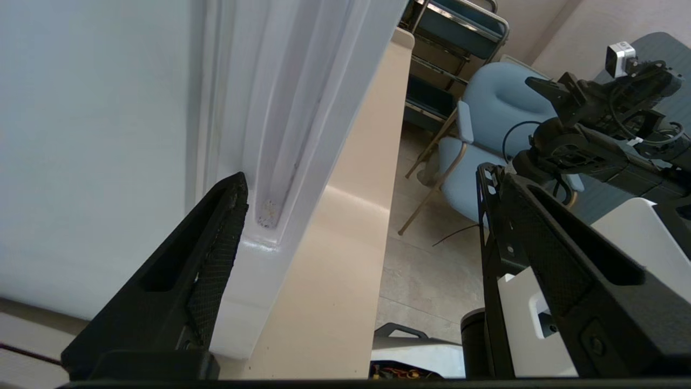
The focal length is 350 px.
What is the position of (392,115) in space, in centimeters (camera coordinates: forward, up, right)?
(63.6, 14.6, 8.5)

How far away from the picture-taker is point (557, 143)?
588 millimetres

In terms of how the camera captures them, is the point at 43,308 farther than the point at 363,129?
No

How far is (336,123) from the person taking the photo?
0.11m

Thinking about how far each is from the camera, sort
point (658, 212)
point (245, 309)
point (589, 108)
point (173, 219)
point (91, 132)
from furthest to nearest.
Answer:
point (589, 108) → point (658, 212) → point (245, 309) → point (173, 219) → point (91, 132)

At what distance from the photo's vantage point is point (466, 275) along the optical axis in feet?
5.80

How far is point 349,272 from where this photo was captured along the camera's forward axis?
1.237 ft

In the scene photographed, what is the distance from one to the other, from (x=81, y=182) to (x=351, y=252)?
0.28m

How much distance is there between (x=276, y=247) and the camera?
161 mm

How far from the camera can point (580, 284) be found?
0.09m

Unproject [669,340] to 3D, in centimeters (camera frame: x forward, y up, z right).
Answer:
(7.0, -2.9, 6.5)

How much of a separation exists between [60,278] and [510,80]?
187.6 centimetres

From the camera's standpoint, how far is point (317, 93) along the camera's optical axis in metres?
0.10

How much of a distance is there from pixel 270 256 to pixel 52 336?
18.4 centimetres

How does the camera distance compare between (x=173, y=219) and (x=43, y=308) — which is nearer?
(x=173, y=219)

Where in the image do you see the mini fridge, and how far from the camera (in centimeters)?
(81, 134), 12.8 centimeters

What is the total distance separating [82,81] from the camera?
0.11 m

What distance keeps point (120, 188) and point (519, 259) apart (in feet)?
1.94
